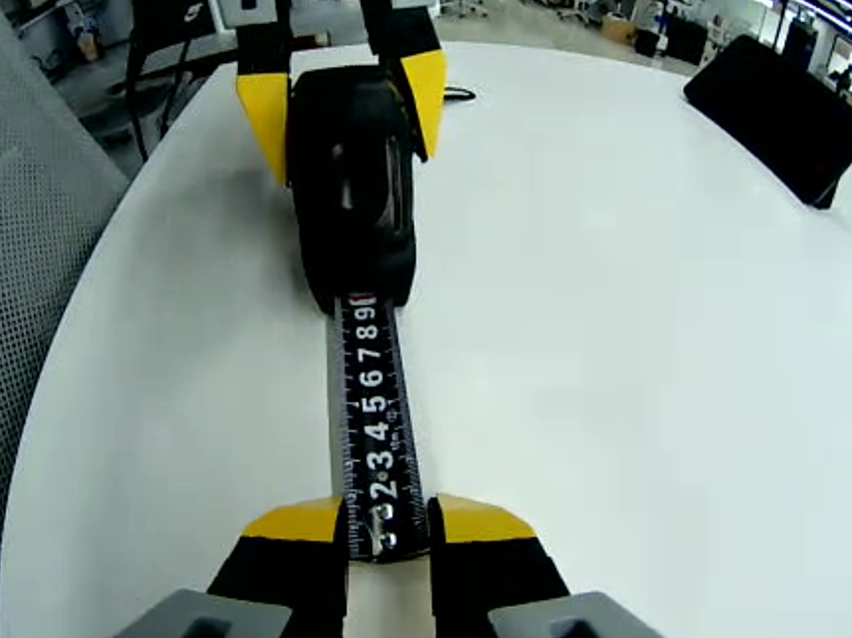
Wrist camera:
Edge to edge, the tape measure spans 2.2 centimeters.
The image puts the tape measure at a depth of 11.6 centimeters.
